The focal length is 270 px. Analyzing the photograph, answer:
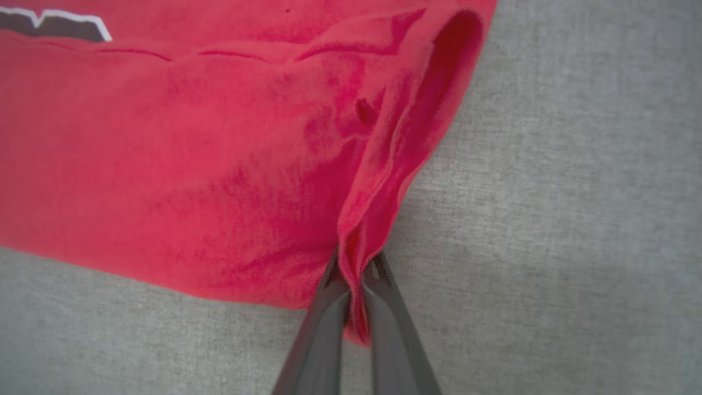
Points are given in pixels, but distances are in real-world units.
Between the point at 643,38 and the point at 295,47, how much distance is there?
126 millimetres

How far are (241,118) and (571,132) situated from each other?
11.7cm

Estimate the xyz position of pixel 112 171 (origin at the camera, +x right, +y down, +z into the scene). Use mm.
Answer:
(-96, -10, 107)

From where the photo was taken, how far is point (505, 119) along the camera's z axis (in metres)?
0.093

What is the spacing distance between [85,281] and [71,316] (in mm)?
17

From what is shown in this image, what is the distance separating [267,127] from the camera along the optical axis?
0.100m

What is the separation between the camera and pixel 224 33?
104 millimetres

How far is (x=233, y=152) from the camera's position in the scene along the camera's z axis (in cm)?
10.0

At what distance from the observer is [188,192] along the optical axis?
102 mm

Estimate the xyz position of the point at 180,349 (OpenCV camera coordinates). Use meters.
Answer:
(-0.066, 0.059, 0.104)

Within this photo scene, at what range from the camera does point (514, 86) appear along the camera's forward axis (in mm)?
93

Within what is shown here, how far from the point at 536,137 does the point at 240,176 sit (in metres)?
0.105

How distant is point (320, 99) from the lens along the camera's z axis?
0.321ft

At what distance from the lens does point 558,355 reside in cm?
9.0

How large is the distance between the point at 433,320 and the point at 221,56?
0.122 meters

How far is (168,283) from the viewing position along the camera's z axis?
10.5 centimetres

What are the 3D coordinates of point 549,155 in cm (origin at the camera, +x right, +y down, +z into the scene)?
(6.8, -1.4, 9.1)
